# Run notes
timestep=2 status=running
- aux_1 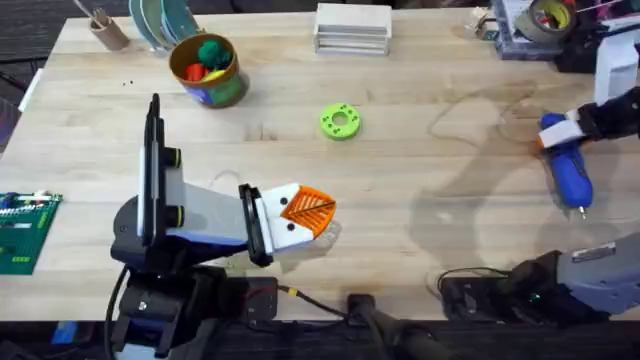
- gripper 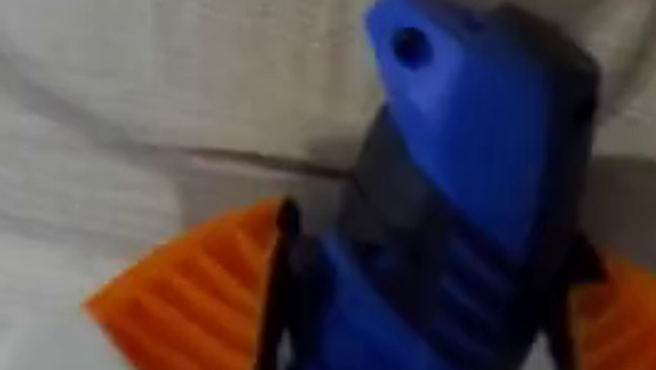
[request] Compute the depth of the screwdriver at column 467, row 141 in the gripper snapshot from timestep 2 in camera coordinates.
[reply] roughly 0.163 m
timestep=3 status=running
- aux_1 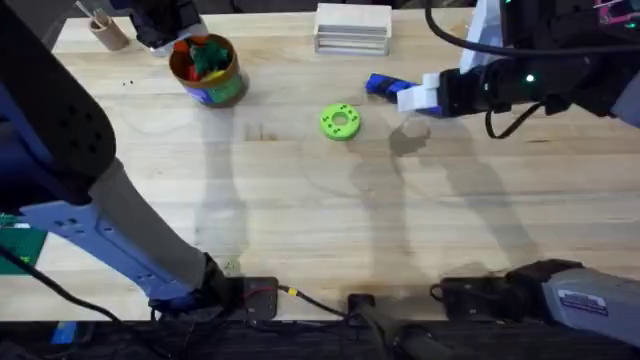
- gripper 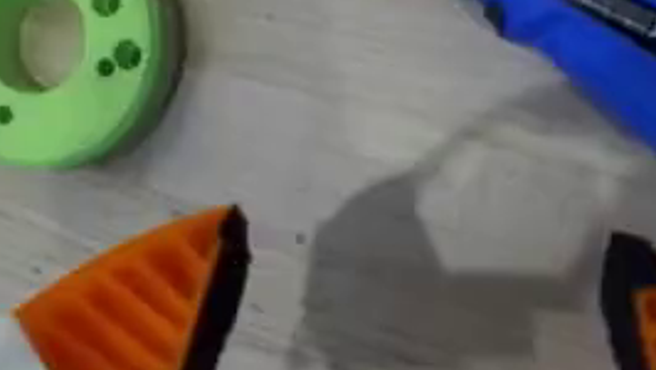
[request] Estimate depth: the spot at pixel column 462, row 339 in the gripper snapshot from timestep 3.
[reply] roughly 0.298 m
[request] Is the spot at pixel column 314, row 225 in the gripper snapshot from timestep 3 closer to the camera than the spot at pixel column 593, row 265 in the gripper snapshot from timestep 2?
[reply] no
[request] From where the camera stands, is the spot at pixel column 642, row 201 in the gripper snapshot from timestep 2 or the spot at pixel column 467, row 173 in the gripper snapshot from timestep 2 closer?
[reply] the spot at pixel column 467, row 173 in the gripper snapshot from timestep 2
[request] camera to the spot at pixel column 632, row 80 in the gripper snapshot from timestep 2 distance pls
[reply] roughly 0.182 m
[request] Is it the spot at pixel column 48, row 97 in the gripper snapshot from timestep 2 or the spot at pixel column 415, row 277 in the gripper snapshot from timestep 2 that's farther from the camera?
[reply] the spot at pixel column 48, row 97 in the gripper snapshot from timestep 2
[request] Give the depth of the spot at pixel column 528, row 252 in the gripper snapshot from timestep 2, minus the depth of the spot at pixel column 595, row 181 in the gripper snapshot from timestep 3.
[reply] -0.118 m
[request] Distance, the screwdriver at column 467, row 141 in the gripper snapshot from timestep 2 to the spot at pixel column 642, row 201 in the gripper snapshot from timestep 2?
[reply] roughly 0.055 m
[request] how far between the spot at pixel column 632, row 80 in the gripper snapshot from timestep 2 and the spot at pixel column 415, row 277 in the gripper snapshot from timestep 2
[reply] roughly 0.061 m
